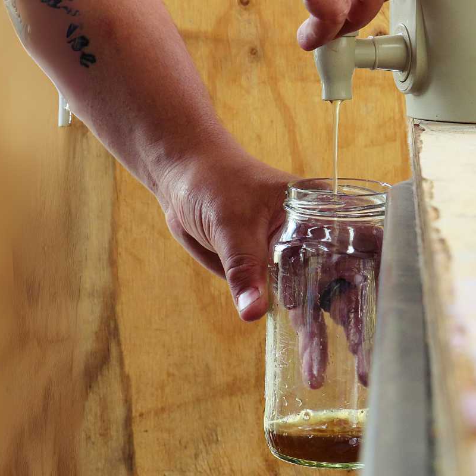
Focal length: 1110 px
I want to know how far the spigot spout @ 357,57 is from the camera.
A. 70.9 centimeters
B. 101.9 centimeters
A
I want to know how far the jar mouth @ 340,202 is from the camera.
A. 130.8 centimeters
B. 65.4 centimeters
B
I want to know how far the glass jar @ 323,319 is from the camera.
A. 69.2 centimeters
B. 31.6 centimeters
A
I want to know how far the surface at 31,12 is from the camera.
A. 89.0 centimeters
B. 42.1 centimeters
A
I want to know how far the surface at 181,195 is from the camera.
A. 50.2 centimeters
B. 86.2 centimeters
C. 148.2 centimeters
B
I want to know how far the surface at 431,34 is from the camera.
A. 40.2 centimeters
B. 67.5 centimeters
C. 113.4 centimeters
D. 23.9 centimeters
B
